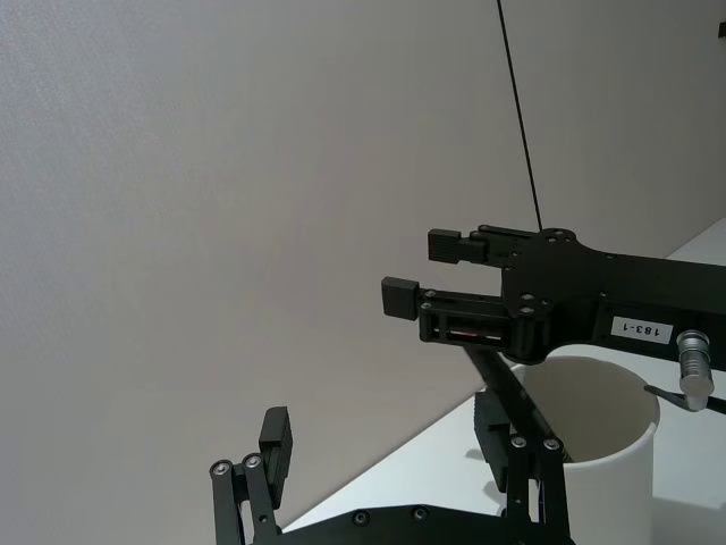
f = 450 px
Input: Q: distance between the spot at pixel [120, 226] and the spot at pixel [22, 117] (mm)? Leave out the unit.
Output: 78
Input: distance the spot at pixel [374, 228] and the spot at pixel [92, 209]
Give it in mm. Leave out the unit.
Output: 204
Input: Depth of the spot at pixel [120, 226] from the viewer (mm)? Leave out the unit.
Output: 282
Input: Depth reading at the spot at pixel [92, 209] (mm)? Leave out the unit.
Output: 274
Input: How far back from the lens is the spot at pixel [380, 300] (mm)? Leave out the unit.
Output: 386
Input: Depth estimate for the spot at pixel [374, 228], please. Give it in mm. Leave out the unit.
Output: 375
